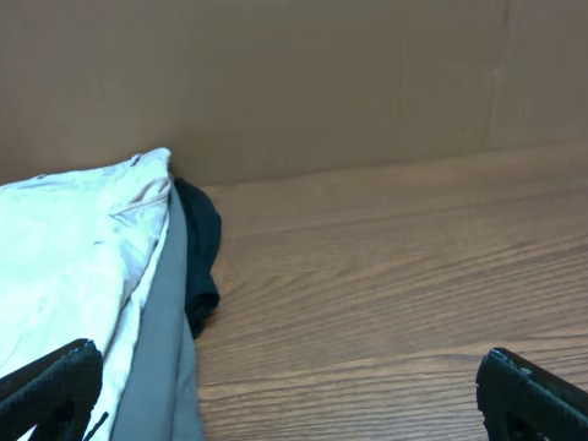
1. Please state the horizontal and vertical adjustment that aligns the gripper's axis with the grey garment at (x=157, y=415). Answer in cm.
left: 8.3 cm, down: 14.1 cm
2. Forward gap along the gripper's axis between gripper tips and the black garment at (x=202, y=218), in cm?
34.9 cm
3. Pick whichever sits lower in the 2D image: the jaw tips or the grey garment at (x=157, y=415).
the grey garment at (x=157, y=415)
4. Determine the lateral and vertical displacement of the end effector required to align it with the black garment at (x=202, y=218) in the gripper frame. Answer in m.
left: 0.107 m, down: 0.129 m
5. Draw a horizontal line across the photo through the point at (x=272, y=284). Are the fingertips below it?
yes
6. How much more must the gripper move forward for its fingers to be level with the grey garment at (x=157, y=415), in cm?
9.5 cm
